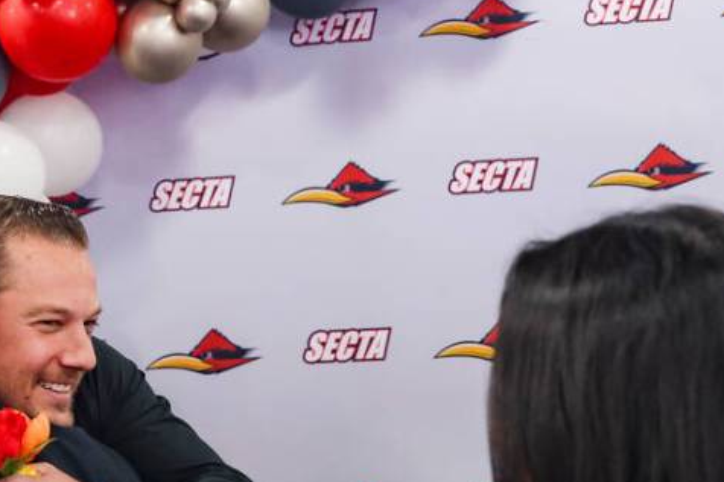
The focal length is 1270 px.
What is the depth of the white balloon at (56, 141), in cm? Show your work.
Endpoints: (25, 97), (82, 190)
True size ≈ 23.3 cm
Apparent size = sqrt((82 - 25)^2 + (190 - 97)^2) = 109 px
Depth = focal length * true size / apparent size = 1270 * 23.3 / 109 = 271.5 cm
